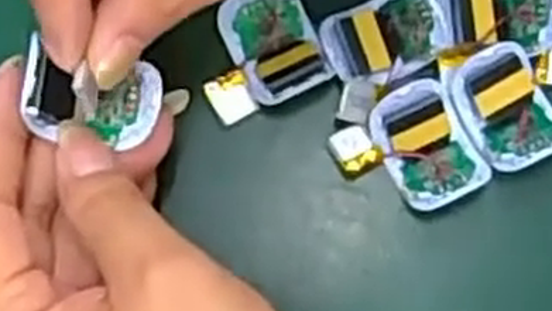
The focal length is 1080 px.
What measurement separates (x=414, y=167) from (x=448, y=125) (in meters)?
0.019

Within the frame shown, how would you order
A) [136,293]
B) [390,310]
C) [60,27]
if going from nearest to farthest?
[136,293] < [60,27] < [390,310]

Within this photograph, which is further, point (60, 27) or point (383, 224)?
point (383, 224)

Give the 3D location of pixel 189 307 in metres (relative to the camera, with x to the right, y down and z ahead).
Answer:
(-0.022, 0.038, 0.275)

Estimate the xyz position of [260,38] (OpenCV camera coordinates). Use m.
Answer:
(-0.006, -0.041, 0.385)

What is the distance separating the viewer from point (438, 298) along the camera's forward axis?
16.17 inches

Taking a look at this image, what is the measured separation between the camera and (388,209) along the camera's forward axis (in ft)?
1.367

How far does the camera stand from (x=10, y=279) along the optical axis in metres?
0.282

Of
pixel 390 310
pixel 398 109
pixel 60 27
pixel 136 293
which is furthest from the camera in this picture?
pixel 390 310

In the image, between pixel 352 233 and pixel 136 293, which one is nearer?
pixel 136 293

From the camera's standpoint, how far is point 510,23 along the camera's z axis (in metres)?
0.381

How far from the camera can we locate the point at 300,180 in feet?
1.369

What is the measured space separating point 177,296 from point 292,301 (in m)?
0.137

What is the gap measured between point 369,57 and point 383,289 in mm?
90

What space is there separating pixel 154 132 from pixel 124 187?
2.9cm

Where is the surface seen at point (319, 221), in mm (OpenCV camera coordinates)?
(17, 25, 416)

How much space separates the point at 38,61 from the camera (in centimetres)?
31.4

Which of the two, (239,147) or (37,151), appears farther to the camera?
(239,147)

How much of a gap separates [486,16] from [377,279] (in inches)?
4.22

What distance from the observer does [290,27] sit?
387mm

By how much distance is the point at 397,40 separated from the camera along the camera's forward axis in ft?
1.262

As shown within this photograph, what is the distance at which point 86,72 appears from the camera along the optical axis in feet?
1.022

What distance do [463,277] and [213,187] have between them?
0.101m
